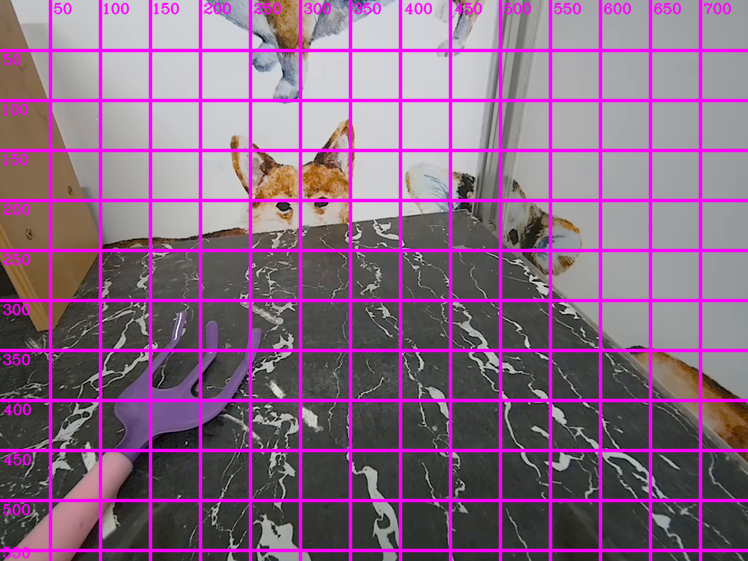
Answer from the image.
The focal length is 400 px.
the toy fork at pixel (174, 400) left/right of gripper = left
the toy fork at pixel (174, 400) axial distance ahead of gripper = 15 cm
